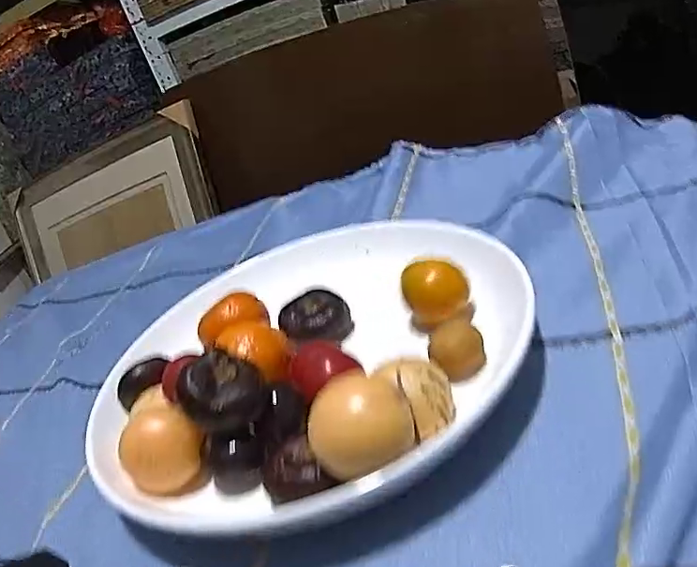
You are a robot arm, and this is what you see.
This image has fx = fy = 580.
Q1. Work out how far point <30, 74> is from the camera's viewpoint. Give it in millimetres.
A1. Approximately 1461 millimeters

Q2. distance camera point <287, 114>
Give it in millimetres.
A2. Approximately 1313 millimeters

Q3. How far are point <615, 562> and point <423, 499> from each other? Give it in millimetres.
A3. Approximately 91 millimeters

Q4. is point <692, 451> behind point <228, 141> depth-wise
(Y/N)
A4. N

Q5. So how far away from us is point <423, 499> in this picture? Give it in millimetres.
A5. Approximately 230 millimeters

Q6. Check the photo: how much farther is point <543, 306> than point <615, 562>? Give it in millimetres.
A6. Approximately 164 millimeters

